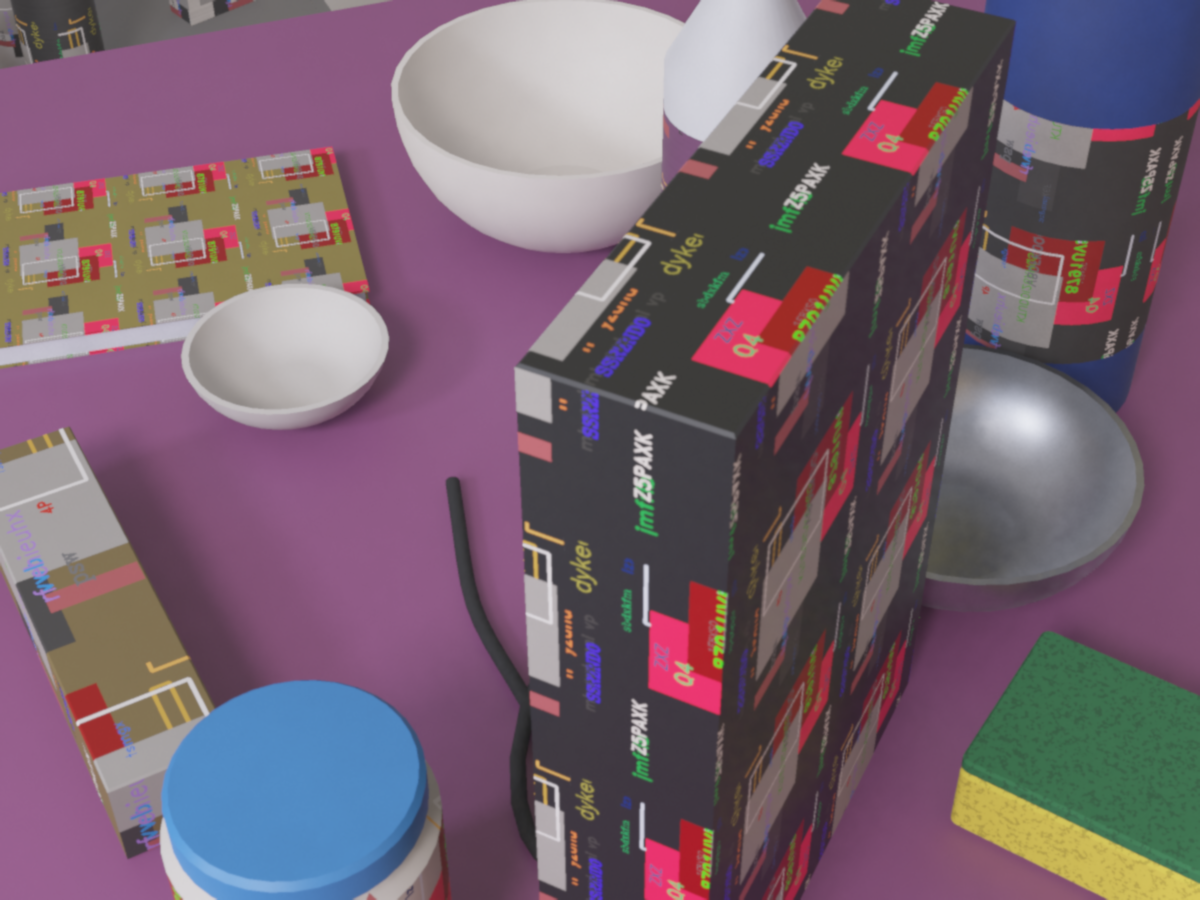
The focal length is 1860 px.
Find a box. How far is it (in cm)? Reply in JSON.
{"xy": [97, 630], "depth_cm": 67.4}
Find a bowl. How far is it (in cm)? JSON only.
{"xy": [285, 355], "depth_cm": 84.4}
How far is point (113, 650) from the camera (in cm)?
66.7
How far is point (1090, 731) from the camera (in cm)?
64.1
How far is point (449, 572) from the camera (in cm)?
74.9
